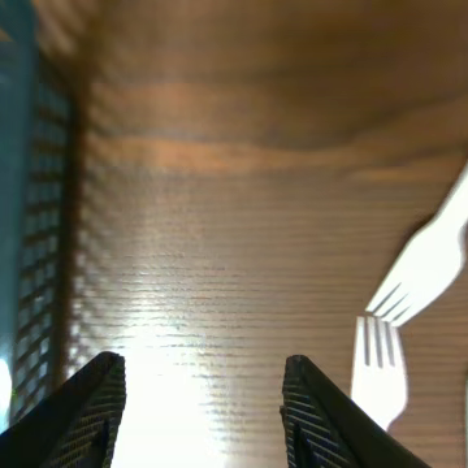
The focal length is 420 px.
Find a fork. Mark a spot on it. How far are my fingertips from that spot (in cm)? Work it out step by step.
Where the fingertips would meet: pixel (200, 387), depth ≈ 9.5 cm
Fork: pixel (380, 375), depth ≈ 22.1 cm
Ahead = object depth - fingertip depth = 22.1 - 9.5 = 12.6 cm
Right of the fingertips ≈ 9.4 cm
Down from the fingertips ≈ 4.0 cm
Total distance = sqrt(ahead^2 + right^2 + down^2) = sqrt(12.6^2 + 9.4^2 + 4.0^2) = 16.2 cm
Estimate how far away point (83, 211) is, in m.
0.22
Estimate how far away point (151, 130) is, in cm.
21.2
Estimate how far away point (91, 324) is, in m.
0.22
